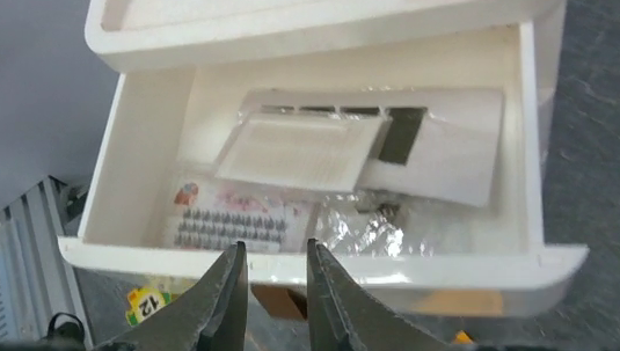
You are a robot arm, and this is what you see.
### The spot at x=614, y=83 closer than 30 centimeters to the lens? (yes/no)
No.

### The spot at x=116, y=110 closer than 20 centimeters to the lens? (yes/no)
No.

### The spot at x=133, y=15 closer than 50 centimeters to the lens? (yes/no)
Yes.

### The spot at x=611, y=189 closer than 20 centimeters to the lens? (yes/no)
No.

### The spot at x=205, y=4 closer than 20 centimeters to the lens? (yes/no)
No.

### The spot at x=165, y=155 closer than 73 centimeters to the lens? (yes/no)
Yes.

